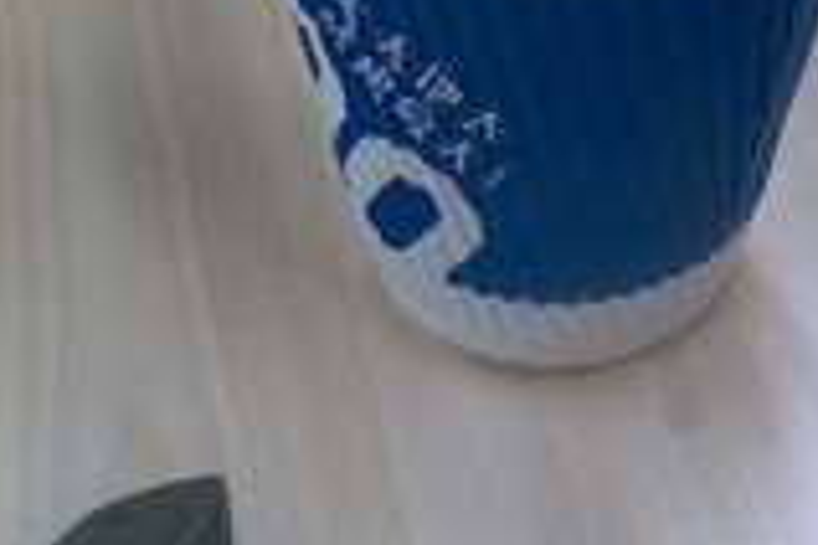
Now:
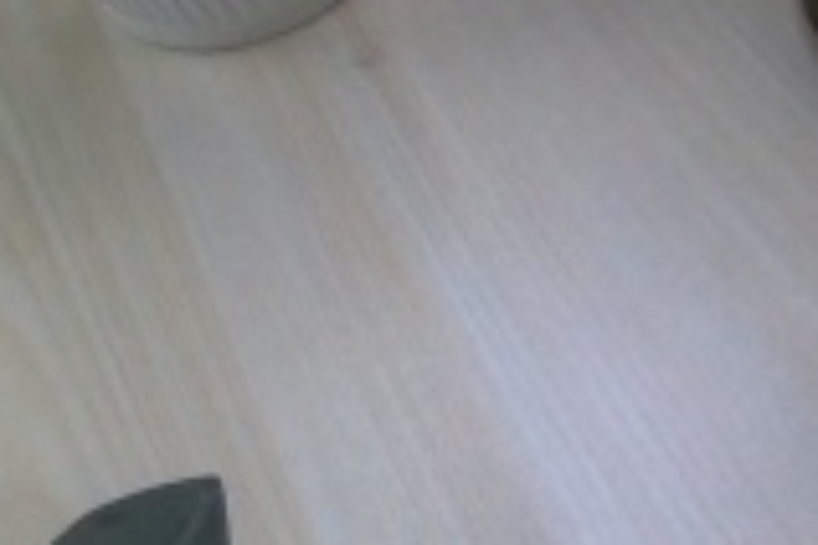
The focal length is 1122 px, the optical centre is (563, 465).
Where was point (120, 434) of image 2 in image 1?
out of view
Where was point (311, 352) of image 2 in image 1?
out of view
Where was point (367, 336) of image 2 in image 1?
out of view
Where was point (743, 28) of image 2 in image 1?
out of view
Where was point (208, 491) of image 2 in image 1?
on the gripper
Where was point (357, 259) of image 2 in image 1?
out of view
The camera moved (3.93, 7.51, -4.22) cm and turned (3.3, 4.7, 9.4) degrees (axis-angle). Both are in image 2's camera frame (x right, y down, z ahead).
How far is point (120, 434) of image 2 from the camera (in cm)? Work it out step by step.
In image 1: out of view, so can't triangulate
Depth by eye ≈ 16.7 cm
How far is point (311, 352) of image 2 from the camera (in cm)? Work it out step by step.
In image 1: out of view, so can't triangulate
Depth by eye ≈ 17.2 cm
